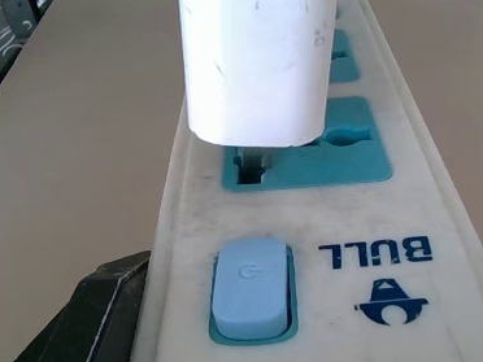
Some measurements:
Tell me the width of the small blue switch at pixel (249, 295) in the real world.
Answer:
11 millimetres
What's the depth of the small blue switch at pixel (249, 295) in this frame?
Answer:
72 millimetres
